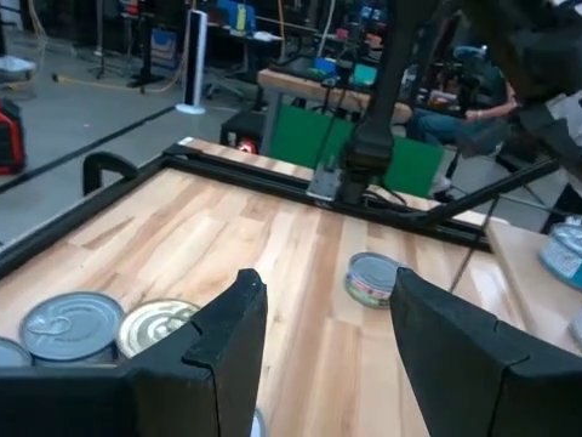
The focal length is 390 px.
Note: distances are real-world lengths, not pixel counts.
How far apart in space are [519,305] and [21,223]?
2.159 metres

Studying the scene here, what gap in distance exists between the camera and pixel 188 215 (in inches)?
24.92

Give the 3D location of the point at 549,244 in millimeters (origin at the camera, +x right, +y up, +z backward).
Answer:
(262, -26, -393)

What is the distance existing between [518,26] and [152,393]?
380 millimetres

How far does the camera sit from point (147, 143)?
300.8cm

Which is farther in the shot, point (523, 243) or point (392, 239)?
point (392, 239)

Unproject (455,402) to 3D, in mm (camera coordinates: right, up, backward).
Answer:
(30, -34, -71)

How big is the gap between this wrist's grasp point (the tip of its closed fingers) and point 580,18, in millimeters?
317

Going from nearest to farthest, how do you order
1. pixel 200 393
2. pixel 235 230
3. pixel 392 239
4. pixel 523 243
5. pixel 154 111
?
pixel 200 393, pixel 523 243, pixel 235 230, pixel 392 239, pixel 154 111

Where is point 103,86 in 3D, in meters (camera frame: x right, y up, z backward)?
(-1.958, 1.375, -4.089)

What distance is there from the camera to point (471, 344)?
0.214ft

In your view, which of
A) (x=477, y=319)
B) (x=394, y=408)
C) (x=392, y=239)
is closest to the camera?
(x=477, y=319)

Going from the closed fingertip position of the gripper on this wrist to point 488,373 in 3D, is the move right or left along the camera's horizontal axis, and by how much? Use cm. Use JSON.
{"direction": "right", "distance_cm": 2.1}

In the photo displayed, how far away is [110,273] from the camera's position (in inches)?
18.80

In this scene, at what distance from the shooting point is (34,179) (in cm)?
226.5

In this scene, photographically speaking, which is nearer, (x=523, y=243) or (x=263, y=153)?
(x=523, y=243)

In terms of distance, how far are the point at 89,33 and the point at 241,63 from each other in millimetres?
1872

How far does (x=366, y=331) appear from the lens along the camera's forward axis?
478 millimetres

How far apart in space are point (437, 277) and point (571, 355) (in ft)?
1.942

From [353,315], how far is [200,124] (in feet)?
11.408

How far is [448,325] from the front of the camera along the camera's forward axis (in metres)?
0.073

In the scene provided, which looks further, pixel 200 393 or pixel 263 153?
pixel 263 153

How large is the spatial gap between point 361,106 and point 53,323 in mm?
1750

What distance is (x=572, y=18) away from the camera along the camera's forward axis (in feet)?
0.970

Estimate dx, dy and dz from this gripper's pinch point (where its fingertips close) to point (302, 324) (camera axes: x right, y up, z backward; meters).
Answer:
(0.003, -0.106, -0.357)

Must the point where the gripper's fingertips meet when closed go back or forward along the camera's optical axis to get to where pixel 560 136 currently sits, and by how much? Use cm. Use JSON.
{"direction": "forward", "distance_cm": 20.9}

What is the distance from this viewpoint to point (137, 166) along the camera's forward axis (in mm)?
695
